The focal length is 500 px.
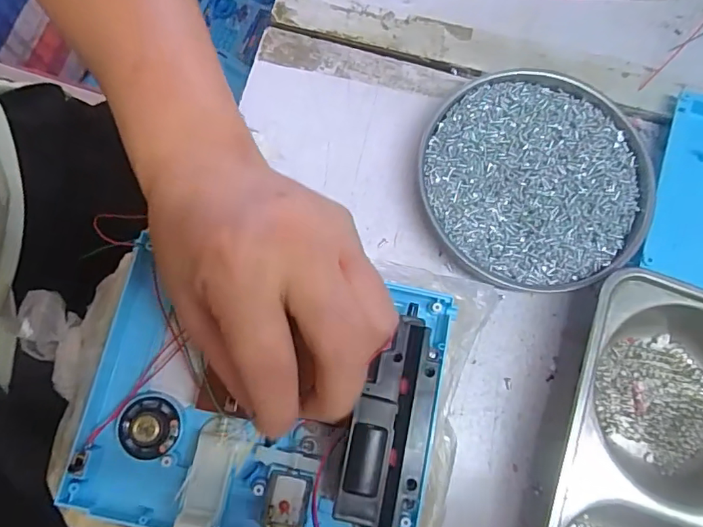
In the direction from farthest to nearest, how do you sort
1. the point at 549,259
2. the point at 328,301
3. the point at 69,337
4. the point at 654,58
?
the point at 654,58 → the point at 549,259 → the point at 69,337 → the point at 328,301

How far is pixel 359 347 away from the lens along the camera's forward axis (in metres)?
0.179

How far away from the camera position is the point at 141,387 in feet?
0.805

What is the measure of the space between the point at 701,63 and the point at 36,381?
1.578ft

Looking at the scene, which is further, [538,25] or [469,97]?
[538,25]

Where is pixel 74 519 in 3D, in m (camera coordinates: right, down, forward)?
(-0.127, 0.117, 0.227)

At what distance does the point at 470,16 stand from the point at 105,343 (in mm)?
303

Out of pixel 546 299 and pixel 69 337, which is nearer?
pixel 69 337

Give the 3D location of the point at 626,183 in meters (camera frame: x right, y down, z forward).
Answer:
(0.164, -0.048, 0.297)

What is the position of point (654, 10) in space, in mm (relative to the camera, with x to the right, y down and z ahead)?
(210, -176, 344)

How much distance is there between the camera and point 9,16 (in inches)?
31.64

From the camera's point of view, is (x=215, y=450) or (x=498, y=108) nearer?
(x=215, y=450)

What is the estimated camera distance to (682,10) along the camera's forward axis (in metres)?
0.345

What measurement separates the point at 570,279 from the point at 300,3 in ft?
0.816

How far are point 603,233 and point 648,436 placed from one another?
0.116m

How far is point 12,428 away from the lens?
31.0cm

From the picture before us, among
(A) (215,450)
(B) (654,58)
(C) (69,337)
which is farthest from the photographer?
(B) (654,58)

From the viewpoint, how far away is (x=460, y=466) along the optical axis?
0.895 feet

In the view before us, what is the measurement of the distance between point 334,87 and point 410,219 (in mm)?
104

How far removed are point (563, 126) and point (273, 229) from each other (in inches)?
8.45

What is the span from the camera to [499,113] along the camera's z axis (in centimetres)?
30.8

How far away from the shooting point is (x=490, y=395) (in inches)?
11.17

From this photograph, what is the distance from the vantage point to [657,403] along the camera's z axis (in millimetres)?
280
